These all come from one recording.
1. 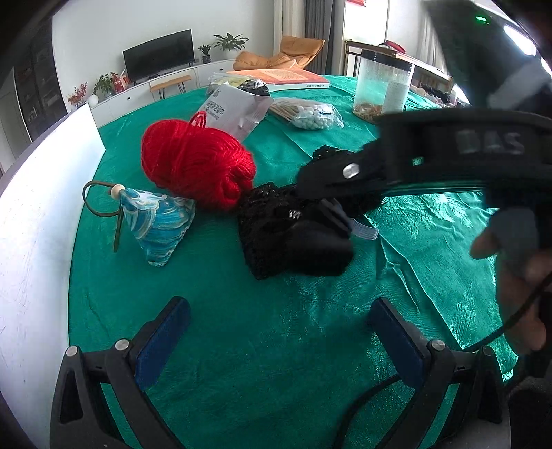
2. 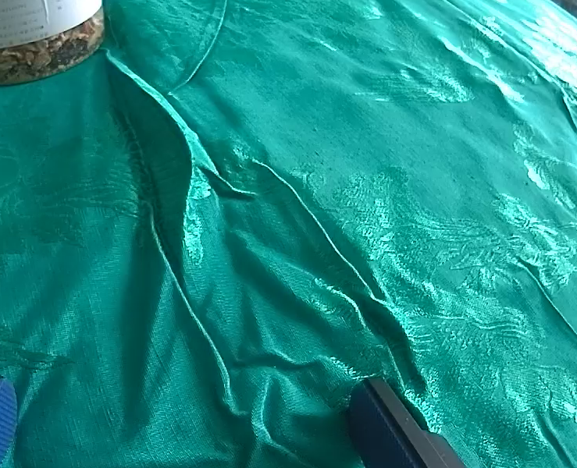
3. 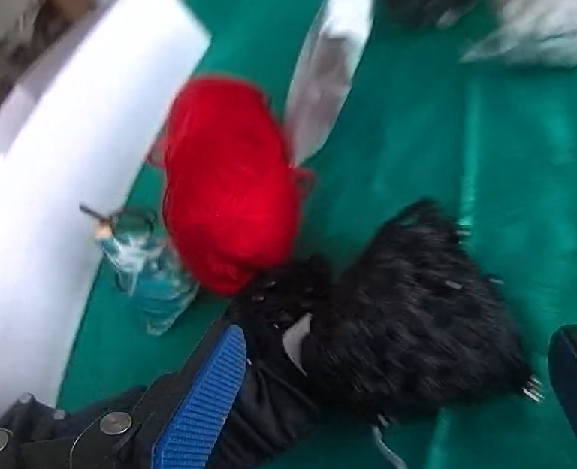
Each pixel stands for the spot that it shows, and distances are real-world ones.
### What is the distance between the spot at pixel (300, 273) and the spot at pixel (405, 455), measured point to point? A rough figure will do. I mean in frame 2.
3 inches

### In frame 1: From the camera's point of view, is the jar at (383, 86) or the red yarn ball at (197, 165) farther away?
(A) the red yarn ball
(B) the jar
B

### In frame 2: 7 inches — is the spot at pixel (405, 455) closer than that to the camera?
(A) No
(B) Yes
B

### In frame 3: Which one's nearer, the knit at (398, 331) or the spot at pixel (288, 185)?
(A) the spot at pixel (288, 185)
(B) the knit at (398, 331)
B

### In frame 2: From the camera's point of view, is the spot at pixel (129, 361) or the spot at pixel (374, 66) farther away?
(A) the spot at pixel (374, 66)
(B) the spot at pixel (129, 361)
A

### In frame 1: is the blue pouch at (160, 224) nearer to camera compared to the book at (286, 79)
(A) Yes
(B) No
A

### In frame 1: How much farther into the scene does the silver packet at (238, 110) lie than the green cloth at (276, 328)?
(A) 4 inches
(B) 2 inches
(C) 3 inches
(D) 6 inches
C

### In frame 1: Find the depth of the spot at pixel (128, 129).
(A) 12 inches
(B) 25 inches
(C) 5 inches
A

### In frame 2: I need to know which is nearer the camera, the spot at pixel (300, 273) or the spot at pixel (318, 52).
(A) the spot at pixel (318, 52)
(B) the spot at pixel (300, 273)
B

